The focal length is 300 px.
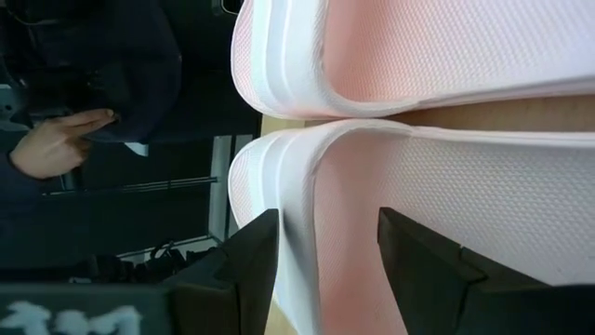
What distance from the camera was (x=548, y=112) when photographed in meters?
0.100

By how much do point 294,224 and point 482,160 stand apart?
0.245ft

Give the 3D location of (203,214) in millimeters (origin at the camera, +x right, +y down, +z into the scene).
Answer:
(-863, 408, 2714)

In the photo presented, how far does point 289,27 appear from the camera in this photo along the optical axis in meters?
0.114

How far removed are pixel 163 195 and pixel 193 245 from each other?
1.748ft

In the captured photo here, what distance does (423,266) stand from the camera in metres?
0.074

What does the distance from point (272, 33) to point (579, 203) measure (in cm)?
12.5

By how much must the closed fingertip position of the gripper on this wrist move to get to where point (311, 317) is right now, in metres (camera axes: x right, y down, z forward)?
(-0.006, 0.038, 0.005)

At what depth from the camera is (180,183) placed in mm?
2549

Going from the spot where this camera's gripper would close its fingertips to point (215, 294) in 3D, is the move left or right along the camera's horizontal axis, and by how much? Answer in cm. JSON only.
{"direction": "left", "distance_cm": 2.4}

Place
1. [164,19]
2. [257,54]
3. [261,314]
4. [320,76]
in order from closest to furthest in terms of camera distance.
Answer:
[261,314], [320,76], [257,54], [164,19]

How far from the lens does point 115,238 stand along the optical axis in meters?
2.372

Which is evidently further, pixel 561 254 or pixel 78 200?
pixel 78 200

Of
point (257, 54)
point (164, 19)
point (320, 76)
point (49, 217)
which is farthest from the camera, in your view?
point (49, 217)

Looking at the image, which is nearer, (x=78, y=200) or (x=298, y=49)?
(x=298, y=49)

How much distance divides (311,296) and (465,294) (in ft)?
0.209

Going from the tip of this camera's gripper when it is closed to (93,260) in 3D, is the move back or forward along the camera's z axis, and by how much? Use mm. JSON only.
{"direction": "forward", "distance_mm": 428}

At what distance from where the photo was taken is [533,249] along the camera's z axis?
0.104m

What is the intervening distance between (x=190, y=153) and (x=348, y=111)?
2.596m

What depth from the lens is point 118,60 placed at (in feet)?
2.272

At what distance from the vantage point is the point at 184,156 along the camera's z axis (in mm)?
2519

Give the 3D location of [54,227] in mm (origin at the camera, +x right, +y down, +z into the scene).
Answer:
(-1753, 417, 2136)

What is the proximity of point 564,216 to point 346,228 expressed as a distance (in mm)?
85

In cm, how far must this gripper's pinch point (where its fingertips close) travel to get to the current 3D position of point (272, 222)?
2.5

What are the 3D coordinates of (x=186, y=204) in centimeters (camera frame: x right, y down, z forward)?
(-97.7, 30.4, 261.3)

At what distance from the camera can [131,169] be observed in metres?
2.327

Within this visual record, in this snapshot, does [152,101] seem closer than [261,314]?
No
